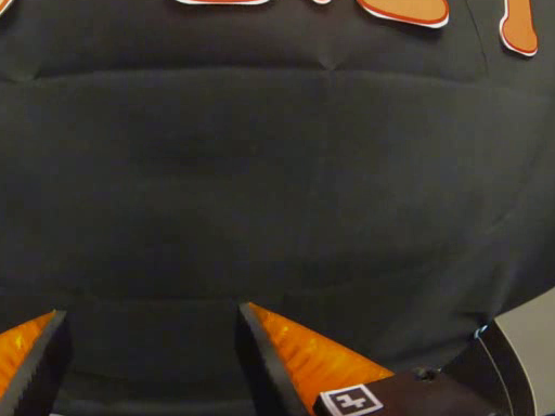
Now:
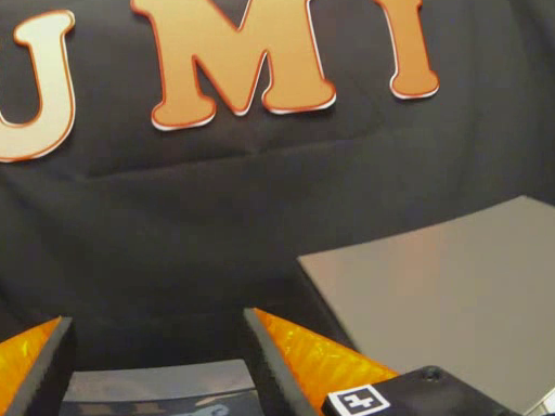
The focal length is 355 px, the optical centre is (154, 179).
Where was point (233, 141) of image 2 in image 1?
[300, 43]
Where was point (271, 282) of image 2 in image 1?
[301, 268]
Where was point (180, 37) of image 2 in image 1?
out of view
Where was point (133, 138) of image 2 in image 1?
[124, 14]
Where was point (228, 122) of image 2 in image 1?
[296, 11]
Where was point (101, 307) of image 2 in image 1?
[50, 279]
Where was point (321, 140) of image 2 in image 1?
[421, 73]
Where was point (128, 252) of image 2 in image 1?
[94, 208]
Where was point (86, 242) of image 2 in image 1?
[28, 186]
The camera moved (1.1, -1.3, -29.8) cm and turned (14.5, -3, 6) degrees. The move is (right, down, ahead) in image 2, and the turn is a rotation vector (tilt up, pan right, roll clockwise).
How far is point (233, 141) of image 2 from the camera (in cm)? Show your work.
In image 1: (300, 43)
Lens distortion: too large to triangulate
Depth by eye ≈ 66.6 cm
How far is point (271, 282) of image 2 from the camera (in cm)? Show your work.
In image 1: (301, 268)
Lens distortion: too large to triangulate
Depth by eye ≈ 73.0 cm
